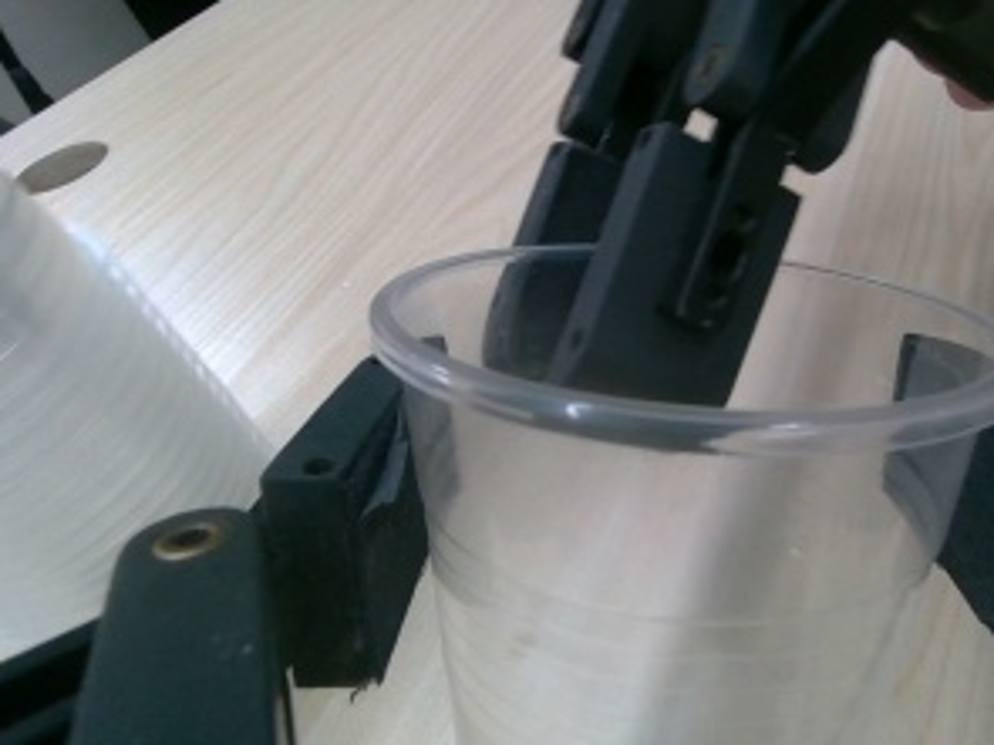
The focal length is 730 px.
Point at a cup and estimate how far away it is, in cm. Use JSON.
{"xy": [685, 547], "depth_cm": 6.3}
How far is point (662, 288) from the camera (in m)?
0.10
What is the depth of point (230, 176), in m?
0.35
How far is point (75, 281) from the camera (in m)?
0.14
